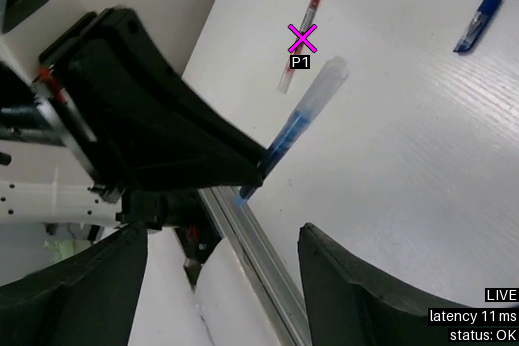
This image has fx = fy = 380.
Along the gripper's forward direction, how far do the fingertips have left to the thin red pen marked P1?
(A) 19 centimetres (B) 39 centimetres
(B)

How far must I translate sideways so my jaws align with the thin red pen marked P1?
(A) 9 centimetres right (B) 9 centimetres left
(A)

